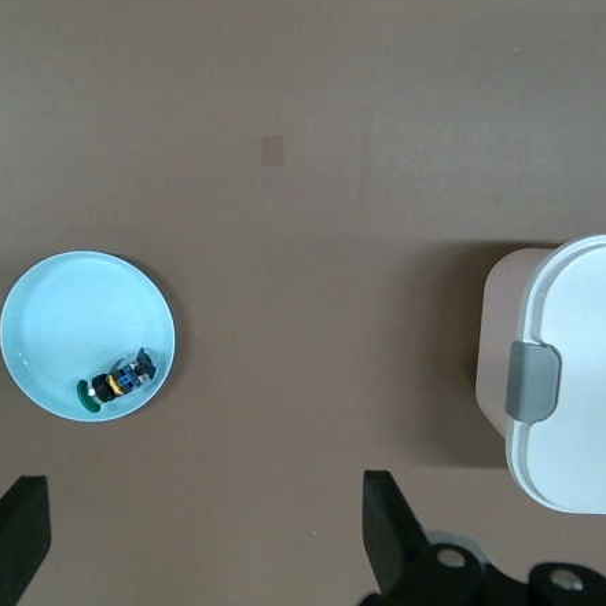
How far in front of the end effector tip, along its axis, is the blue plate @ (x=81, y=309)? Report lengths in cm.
Something like 39.8 centimeters.

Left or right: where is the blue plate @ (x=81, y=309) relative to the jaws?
Left, that's it.

